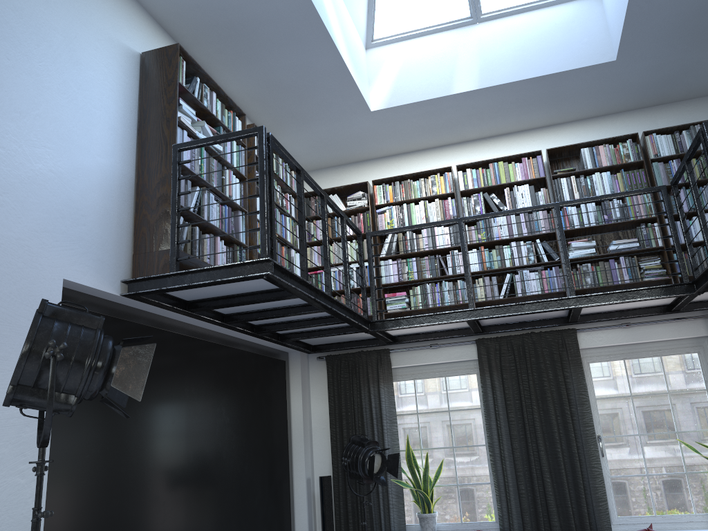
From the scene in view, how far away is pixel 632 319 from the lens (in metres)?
5.71

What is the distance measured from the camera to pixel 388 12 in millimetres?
5882

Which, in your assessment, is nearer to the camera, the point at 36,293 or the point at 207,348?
the point at 36,293

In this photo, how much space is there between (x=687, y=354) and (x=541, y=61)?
2999mm

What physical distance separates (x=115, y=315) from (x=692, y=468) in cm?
496

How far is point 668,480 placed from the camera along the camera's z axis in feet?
17.7

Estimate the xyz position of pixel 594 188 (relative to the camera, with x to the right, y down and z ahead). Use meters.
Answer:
(2.31, -0.51, 5.89)

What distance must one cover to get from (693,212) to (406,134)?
2.81 m

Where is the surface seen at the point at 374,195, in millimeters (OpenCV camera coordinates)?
(217, -485, 6513)

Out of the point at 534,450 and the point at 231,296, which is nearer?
the point at 231,296

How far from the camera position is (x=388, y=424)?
19.5 ft

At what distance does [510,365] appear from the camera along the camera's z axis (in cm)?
582

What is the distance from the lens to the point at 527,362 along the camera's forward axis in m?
5.75

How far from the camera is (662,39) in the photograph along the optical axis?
16.8 feet

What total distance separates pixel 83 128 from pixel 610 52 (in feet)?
14.3

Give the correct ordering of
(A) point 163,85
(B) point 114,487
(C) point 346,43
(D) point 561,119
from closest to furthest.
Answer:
(B) point 114,487 < (A) point 163,85 < (C) point 346,43 < (D) point 561,119

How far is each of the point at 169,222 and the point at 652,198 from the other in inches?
172

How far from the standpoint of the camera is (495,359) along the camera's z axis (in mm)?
5856

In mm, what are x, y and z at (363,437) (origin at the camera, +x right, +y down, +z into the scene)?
(83, 1741, 5430)

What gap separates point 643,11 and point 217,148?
3429 millimetres

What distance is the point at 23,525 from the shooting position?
269 cm

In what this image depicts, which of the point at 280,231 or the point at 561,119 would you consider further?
the point at 561,119

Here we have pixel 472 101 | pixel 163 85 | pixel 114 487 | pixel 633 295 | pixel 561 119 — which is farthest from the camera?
pixel 561 119
